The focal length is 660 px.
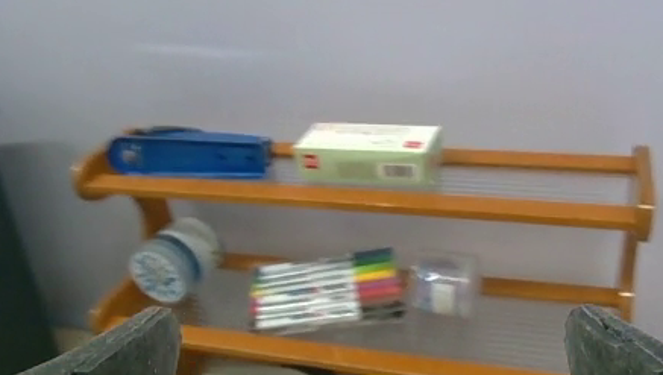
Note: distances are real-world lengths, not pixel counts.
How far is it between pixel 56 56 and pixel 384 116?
1.158 ft

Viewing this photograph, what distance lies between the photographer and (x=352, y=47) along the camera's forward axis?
0.61 meters

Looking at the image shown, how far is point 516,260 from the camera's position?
24.60 inches

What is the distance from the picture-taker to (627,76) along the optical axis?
546 millimetres

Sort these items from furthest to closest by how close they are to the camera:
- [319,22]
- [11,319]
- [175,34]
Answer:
[11,319] > [175,34] > [319,22]

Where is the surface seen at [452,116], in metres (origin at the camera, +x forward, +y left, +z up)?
(0.608, -0.113, 0.065)

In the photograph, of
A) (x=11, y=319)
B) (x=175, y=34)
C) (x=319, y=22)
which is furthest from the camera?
(x=11, y=319)

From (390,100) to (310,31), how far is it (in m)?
0.10

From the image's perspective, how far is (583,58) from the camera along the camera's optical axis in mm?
552

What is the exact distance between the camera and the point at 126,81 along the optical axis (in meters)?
0.70

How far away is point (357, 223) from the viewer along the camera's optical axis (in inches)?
26.56

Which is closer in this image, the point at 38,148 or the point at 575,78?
the point at 575,78

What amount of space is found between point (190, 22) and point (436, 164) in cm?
28.2

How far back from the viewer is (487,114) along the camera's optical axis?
0.60m

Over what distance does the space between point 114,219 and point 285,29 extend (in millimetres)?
329

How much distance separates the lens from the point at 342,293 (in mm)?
614

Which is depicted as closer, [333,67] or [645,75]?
[645,75]

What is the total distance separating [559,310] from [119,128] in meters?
0.50

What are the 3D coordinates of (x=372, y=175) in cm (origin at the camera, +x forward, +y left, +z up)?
(52.9, -3.4, 0.9)

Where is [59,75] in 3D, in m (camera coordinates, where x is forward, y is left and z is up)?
(0.723, 0.284, 0.117)

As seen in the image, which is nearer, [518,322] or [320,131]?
[320,131]

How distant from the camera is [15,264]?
738mm

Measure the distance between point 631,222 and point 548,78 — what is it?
6.80 inches
